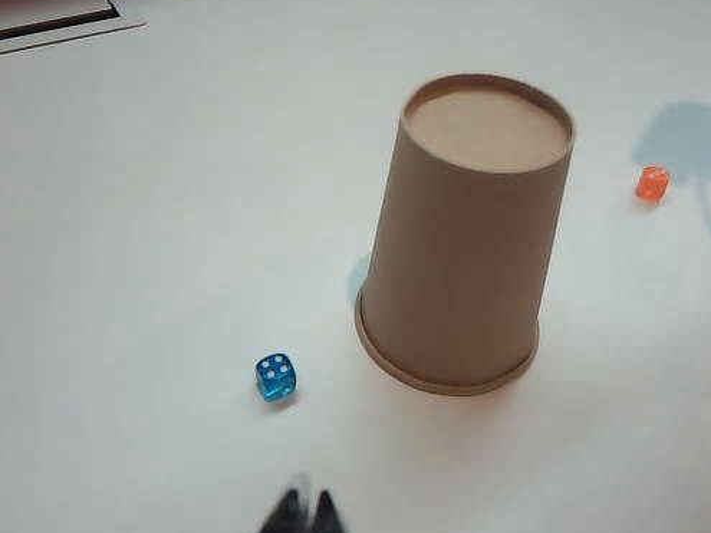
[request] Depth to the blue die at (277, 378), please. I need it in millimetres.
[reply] 225 mm
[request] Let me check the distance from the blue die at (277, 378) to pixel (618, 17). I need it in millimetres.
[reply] 381 mm
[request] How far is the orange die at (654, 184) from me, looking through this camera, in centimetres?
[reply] 31.1 cm
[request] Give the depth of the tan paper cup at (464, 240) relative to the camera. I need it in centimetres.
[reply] 19.4 cm
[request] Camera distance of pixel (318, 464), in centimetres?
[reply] 21.6 cm
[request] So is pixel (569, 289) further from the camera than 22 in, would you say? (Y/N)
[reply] N
